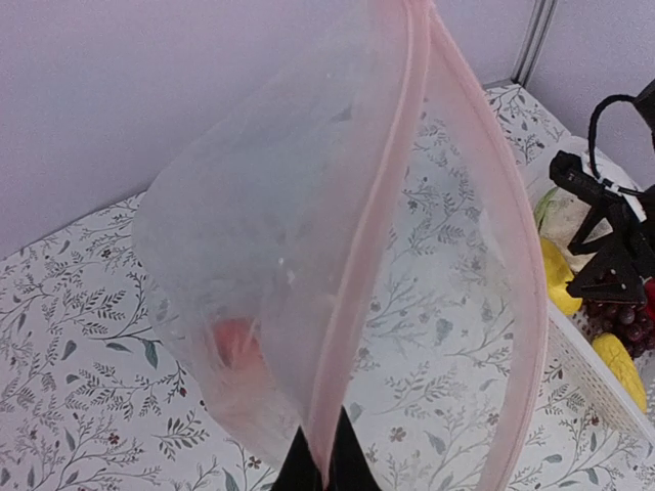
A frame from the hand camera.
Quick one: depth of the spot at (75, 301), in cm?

38.6 cm

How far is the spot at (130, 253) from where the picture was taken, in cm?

42.0 cm

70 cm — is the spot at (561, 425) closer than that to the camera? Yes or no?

yes

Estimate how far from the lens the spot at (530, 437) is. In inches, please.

11.4 in

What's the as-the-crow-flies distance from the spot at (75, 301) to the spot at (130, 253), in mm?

107 mm

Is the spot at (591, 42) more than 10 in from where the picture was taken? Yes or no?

yes

